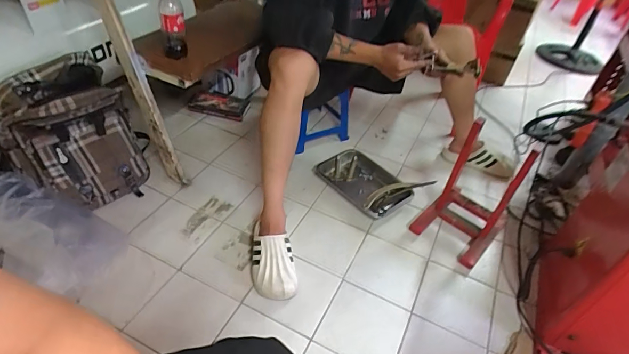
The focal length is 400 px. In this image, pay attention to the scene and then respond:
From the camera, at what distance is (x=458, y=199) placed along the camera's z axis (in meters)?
1.20

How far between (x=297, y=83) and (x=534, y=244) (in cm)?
88.4

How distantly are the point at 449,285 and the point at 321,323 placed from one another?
0.38 metres

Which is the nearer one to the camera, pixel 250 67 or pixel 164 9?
pixel 164 9

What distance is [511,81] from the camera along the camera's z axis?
6.397 ft

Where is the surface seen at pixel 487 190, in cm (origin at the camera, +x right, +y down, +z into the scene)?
(59.2, 4.5, 135.7)

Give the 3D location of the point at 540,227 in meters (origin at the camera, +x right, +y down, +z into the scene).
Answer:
(0.723, 0.161, 1.270)

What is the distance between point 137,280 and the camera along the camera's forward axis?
3.188 feet

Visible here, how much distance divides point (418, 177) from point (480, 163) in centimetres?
23.8

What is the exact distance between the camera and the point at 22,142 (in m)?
0.97

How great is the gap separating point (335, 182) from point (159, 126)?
1.931ft

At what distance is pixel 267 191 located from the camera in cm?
106.7

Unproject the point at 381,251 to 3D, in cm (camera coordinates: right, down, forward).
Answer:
(19.8, 22.0, 116.4)

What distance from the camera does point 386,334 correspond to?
96.4 centimetres

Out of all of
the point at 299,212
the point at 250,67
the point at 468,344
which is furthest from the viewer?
the point at 250,67

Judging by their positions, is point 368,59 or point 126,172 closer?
point 368,59

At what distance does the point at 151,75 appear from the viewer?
102.4 centimetres

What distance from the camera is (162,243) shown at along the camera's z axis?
108.8 centimetres

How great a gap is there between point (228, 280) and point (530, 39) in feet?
7.82

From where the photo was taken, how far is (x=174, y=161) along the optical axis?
1.19m

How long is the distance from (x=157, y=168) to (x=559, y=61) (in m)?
2.02

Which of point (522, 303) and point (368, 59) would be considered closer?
point (368, 59)

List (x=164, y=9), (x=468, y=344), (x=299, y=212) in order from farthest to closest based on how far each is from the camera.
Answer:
(x=299, y=212) > (x=468, y=344) > (x=164, y=9)
